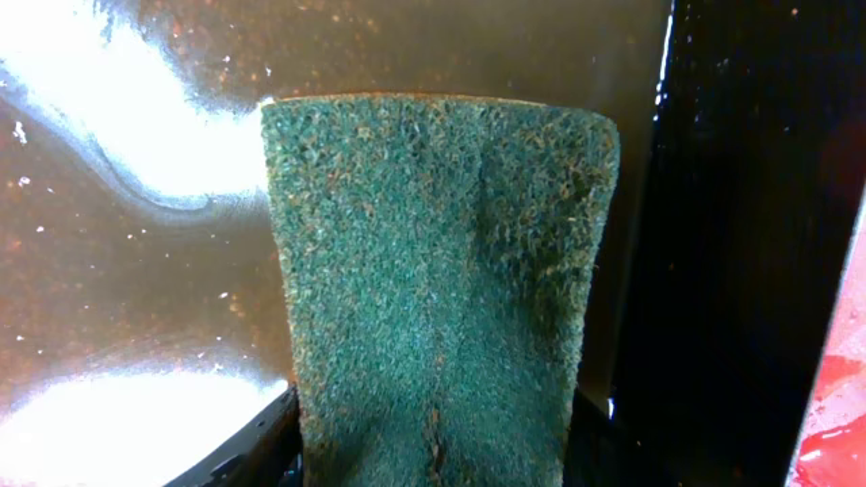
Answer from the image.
The lateral and vertical move bringing the gripper in line with the green sponge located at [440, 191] is 2 millimetres to the right and 51 millimetres up.
